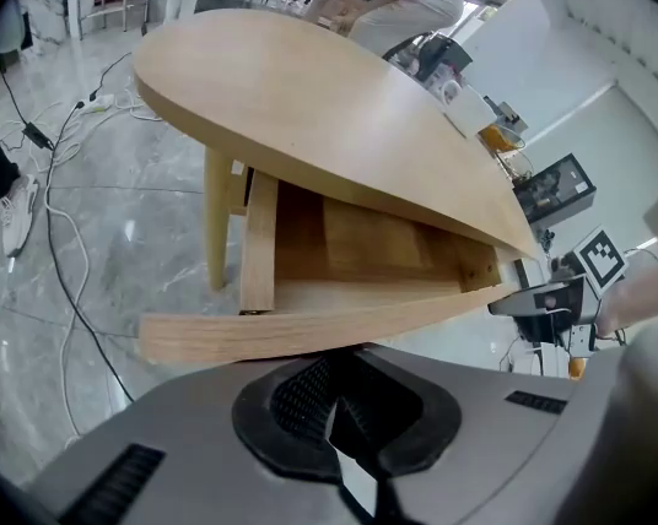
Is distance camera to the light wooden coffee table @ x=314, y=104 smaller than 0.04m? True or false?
false
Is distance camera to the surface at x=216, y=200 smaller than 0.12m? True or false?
false
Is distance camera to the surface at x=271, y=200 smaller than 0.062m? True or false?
false
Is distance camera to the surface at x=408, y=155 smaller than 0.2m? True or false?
true
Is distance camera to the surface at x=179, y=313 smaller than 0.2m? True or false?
false
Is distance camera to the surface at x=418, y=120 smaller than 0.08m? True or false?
false
